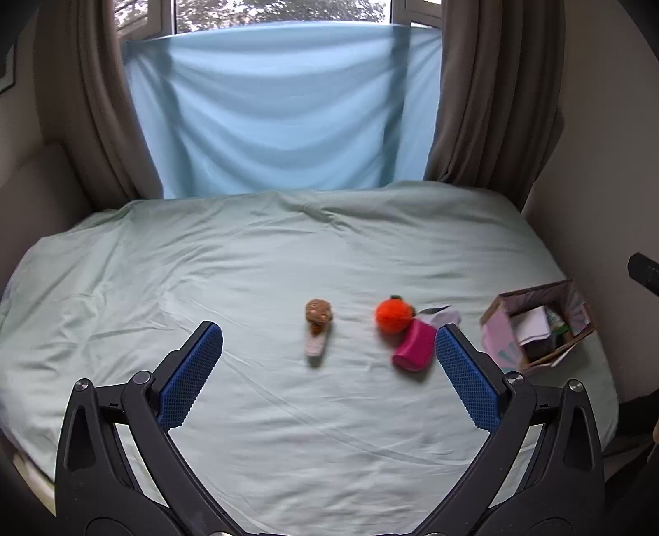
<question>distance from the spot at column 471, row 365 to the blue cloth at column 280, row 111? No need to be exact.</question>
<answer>The distance is about 1018 mm.</answer>
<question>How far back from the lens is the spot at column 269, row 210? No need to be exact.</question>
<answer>The depth is 786 mm.</answer>
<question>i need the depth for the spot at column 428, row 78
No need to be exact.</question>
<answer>Roughly 788 mm from the viewpoint.</answer>
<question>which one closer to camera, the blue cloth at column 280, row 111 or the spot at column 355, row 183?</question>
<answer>That's the blue cloth at column 280, row 111.</answer>
